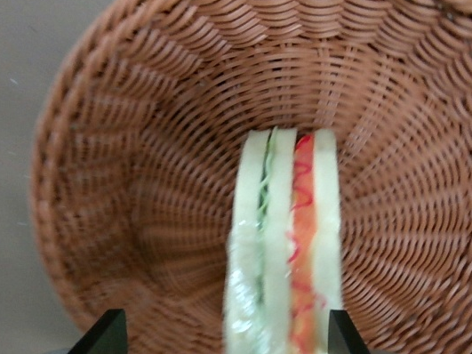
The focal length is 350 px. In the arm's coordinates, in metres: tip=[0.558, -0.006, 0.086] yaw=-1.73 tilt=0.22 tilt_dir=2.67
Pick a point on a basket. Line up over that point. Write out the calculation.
Basket: at (418, 75)
Spot straight below the gripper: (230, 315)
Offset right in the image ≈ 0.097 m
Offset up in the image ≈ 0.105 m
Image right, in the arm's axes = (cos(yaw), sin(yaw)) = (cos(-1.73), sin(-1.73)) = (-0.159, -0.987)
Image up, in the arm's axes = (-sin(yaw), cos(yaw)) = (0.987, -0.159)
Move = offset right * image right + offset up * image up = 0.097 * (-0.159, -0.987) + 0.105 * (0.987, -0.159) = (0.088, -0.112) m
New position = tip + move = (0.558, -0.006) + (0.088, -0.112) = (0.646, -0.118) m
Distance to move = sqrt(0.088^2 + (-0.112)^2) = 0.142 m
Lined up to begin with (within 0.02 m)? 0.142 >= 0.02, so no
